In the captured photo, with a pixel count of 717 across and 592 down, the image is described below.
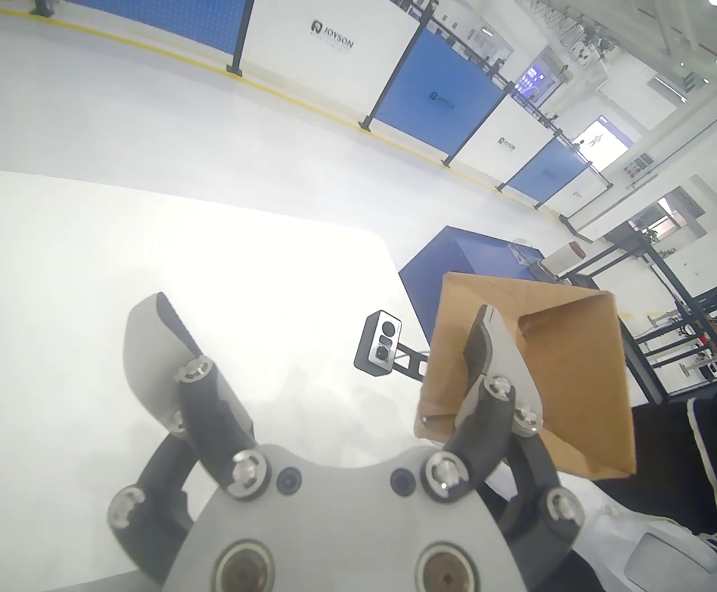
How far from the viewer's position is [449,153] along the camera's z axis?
3.728 m

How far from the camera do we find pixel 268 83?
2.641m

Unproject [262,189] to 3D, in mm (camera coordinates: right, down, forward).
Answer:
(-580, -719, 1798)

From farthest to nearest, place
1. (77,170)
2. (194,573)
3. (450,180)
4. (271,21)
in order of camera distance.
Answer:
1. (450,180)
2. (271,21)
3. (77,170)
4. (194,573)

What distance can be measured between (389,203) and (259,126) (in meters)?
1.289

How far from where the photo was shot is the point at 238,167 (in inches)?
70.98

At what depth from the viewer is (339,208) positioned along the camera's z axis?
2.103m

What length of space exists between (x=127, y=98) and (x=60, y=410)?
2266 millimetres

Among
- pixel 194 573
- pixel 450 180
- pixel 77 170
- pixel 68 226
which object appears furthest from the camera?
pixel 450 180

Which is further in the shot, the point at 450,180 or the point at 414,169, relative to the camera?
the point at 450,180

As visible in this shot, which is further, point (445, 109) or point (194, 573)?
point (445, 109)

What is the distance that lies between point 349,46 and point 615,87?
465.3 cm

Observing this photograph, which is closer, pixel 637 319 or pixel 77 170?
pixel 77 170

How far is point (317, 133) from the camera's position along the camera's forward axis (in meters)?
2.596

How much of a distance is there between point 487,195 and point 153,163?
4.198 metres

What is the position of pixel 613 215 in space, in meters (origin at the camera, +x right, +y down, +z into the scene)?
(4.939, -1.495, 4.663)

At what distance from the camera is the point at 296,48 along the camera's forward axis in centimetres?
242.7

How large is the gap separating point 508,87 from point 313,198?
303.3 centimetres

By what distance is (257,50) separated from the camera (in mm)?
2380

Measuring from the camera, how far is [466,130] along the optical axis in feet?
11.374

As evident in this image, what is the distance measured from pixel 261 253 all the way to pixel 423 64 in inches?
130.07

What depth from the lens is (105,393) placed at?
1.088ft

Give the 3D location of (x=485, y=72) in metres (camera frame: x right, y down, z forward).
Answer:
(1.557, -2.529, 2.863)
